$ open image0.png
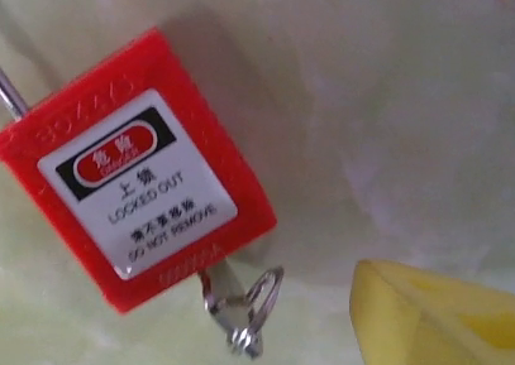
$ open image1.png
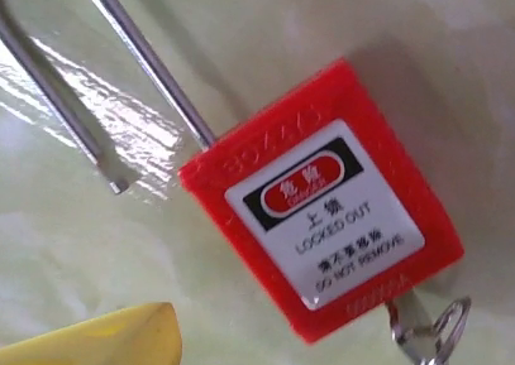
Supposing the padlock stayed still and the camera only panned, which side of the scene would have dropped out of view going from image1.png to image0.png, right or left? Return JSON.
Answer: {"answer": "left"}
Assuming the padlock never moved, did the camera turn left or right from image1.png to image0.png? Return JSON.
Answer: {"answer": "right"}
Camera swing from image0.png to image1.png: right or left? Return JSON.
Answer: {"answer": "left"}
